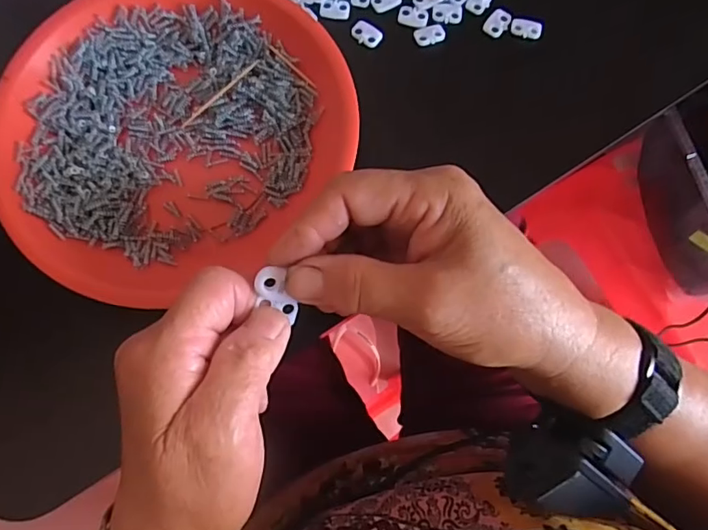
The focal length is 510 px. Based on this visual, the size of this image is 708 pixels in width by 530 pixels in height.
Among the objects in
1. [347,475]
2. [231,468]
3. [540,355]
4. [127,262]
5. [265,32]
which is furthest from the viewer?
[347,475]

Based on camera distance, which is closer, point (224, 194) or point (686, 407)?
point (686, 407)

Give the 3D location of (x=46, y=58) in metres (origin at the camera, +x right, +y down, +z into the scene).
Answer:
(-0.174, -0.117, 0.289)

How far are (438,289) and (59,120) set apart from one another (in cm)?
24.0

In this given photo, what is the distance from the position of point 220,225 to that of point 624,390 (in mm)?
216

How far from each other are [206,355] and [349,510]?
154mm

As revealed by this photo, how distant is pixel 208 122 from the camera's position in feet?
0.972

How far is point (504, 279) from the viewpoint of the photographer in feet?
0.623

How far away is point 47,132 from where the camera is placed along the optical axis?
0.287 m

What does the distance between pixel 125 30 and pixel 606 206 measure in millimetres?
540

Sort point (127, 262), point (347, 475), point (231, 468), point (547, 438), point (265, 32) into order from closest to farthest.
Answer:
point (231, 468)
point (547, 438)
point (127, 262)
point (265, 32)
point (347, 475)

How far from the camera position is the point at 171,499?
0.177 meters

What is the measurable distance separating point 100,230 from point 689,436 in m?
0.307

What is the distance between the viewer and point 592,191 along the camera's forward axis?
62.2 centimetres

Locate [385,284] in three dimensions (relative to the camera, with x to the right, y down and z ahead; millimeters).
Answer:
(12, 7, 194)

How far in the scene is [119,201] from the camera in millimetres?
282

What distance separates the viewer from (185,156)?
11.65 inches

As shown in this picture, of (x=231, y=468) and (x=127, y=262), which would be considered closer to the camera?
(x=231, y=468)

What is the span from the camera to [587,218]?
63.1 centimetres

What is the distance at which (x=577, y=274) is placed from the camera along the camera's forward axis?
2.137 ft

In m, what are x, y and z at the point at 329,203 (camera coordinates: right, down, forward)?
(-0.009, -0.024, 0.198)

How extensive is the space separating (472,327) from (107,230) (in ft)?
0.665
